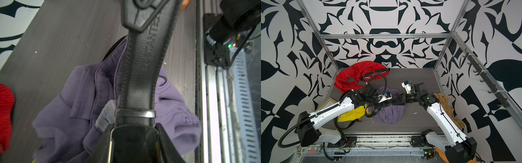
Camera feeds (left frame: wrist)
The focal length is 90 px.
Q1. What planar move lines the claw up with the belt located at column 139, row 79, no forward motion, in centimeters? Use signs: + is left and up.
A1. [-0.6, +5.0]

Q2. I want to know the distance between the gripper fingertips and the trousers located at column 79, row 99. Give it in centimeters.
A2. 17.7

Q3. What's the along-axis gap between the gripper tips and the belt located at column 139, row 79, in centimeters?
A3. 1.1

